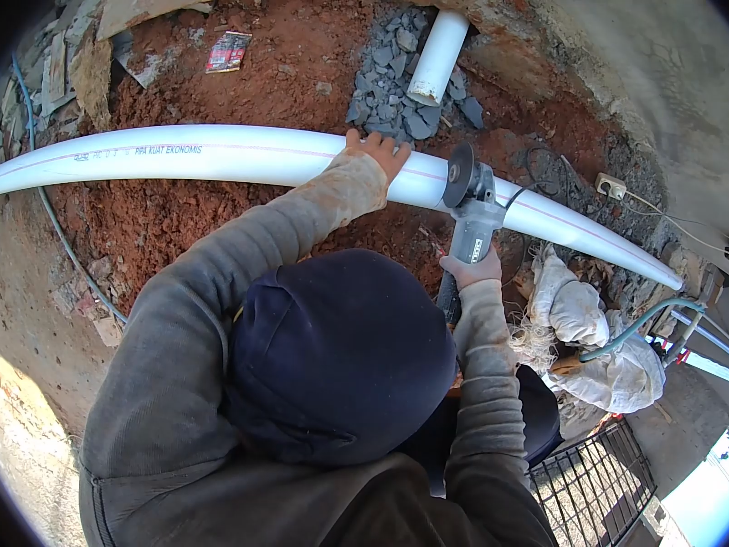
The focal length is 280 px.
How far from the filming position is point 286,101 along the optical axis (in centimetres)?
48.5

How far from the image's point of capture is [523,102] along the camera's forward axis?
69.5 centimetres

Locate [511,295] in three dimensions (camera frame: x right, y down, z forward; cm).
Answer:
(40.2, 5.9, 69.2)

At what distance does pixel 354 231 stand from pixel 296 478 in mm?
530

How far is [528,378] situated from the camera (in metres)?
0.40

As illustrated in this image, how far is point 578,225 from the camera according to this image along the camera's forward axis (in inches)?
19.73

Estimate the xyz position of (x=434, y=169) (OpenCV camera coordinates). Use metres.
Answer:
(0.108, -0.163, 0.408)

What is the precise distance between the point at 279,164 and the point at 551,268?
1.956 feet

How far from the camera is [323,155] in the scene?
1.175 feet

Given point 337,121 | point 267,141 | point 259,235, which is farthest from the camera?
point 337,121

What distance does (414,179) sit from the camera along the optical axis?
403 millimetres

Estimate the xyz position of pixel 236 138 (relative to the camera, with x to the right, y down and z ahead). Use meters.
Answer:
(-0.184, -0.191, 0.335)

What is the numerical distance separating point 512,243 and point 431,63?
50.2cm

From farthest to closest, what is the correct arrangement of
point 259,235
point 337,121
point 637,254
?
point 637,254
point 337,121
point 259,235

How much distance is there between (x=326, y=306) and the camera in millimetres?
164

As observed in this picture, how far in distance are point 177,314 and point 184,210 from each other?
38.8cm

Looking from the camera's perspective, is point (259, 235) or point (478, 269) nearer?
point (259, 235)

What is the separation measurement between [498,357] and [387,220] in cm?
41.7

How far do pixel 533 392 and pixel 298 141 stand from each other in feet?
1.77

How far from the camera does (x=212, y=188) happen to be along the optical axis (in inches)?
17.90

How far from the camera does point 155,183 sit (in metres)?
0.47

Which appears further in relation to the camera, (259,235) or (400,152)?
(400,152)

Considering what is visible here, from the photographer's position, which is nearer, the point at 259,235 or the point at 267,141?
the point at 259,235
